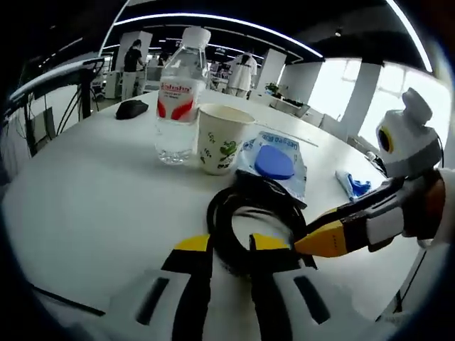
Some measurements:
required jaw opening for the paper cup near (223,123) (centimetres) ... 5.3
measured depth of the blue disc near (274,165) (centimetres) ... 25.0
